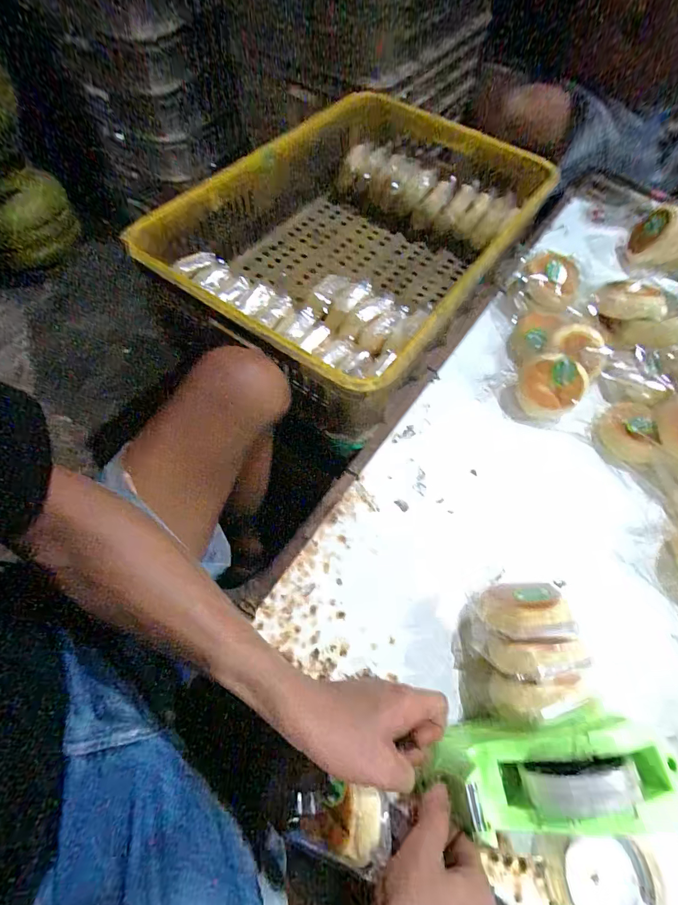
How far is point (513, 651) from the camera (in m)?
0.363
